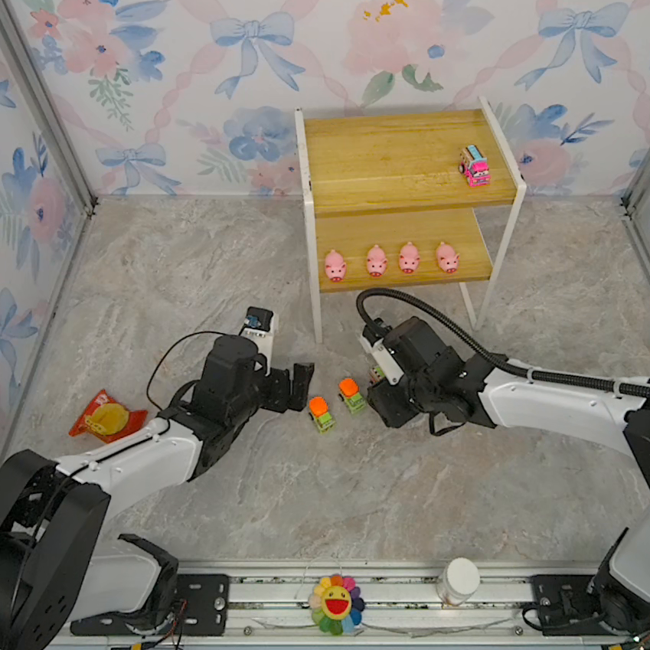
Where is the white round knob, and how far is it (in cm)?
(460, 579), 70.8 cm
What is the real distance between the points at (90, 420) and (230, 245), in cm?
41.9
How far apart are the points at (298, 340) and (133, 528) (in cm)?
38.4
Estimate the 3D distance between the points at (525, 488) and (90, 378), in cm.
72.0
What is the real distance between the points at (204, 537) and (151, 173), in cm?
73.1
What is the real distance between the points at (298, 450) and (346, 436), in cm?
7.8
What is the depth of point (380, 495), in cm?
84.8
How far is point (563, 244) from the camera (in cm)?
114.9
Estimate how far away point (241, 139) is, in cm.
114.6
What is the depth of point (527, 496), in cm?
84.8
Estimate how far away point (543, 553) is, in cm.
79.9
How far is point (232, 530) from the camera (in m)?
0.819
